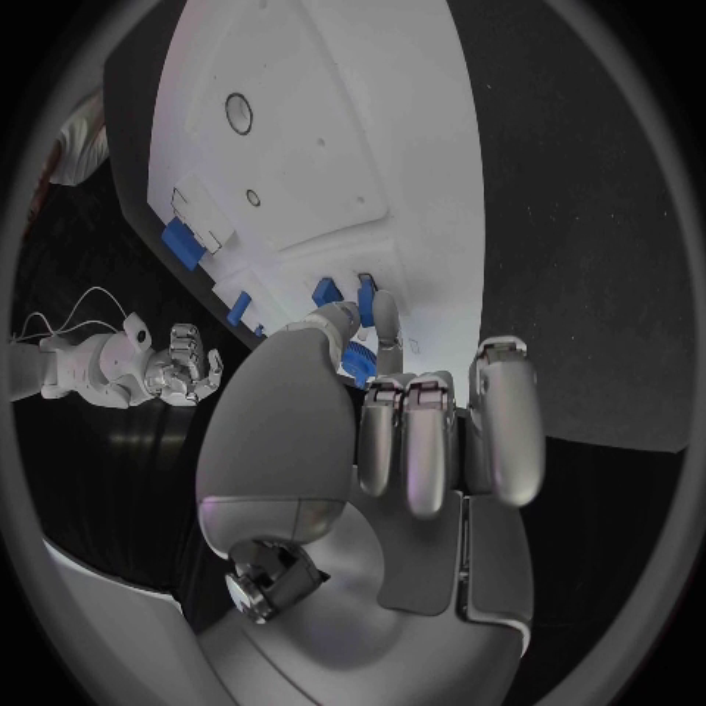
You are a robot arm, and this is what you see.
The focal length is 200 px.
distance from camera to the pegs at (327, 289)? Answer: 147 mm.
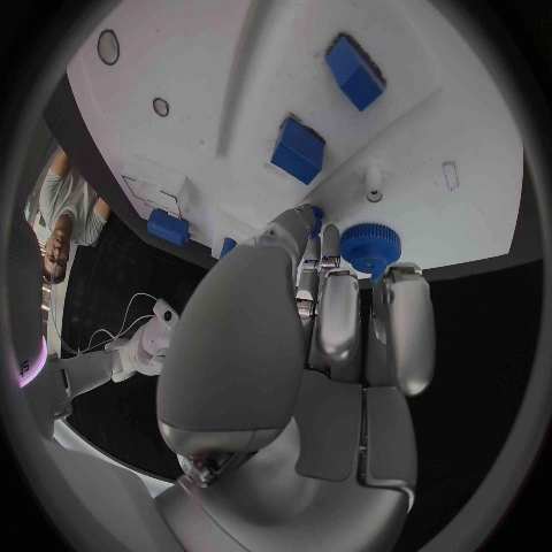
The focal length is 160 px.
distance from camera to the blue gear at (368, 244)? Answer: 118 mm.
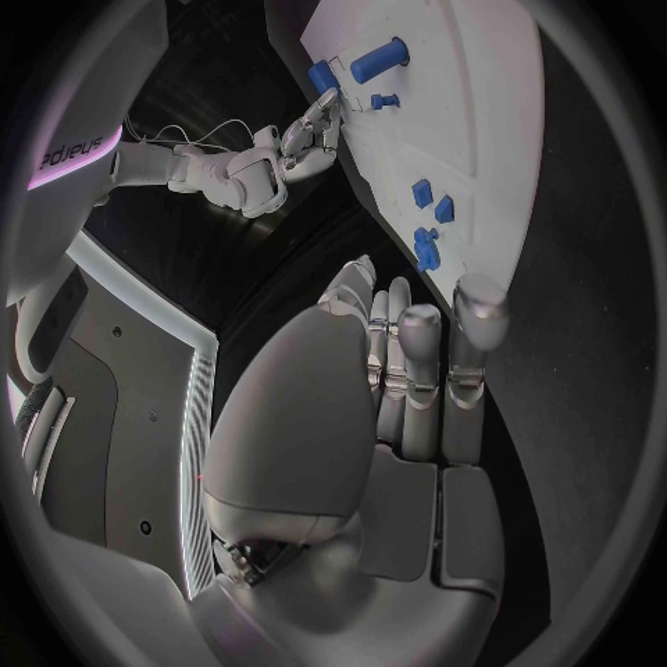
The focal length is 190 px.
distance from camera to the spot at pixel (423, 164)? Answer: 150 mm.
